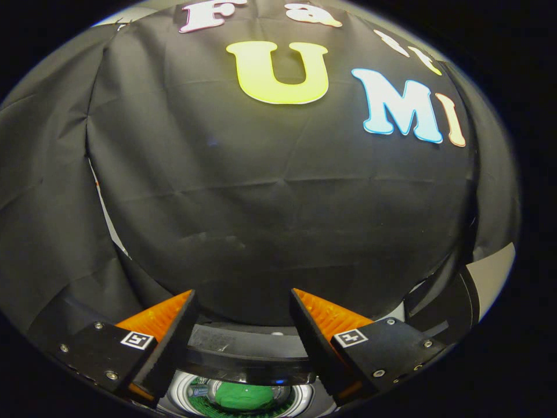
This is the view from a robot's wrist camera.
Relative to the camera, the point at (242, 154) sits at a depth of 52.0cm.
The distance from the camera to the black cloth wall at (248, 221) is 60.0cm.
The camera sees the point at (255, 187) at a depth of 56.1cm.
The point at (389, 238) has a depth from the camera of 67.5cm.
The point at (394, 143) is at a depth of 53.6cm.
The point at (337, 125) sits 52.5cm from the camera.
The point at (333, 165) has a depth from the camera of 57.1cm.
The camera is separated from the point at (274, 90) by 46.8cm.
